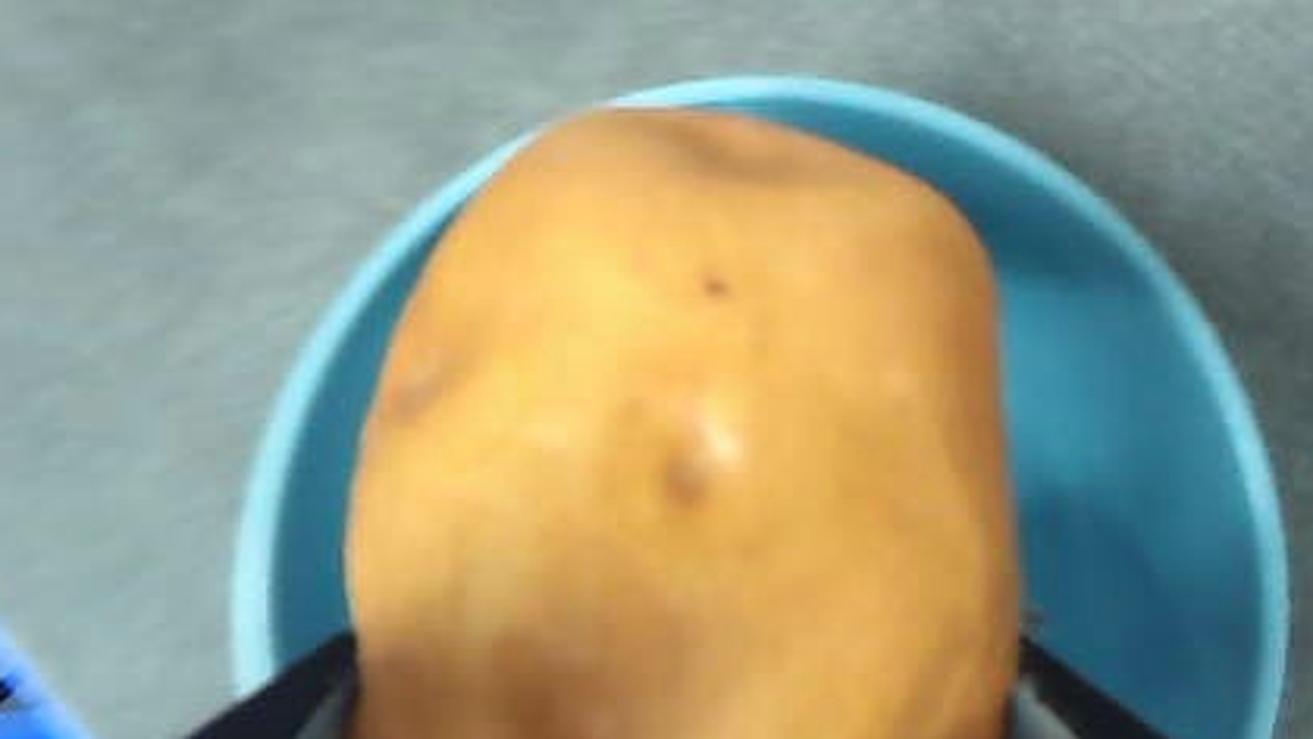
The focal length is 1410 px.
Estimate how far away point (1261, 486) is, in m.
0.161
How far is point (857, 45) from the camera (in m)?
0.224
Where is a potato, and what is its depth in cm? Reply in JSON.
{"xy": [684, 605], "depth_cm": 9.7}
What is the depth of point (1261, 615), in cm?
16.0
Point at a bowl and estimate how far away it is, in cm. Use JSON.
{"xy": [1173, 493], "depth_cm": 17.5}
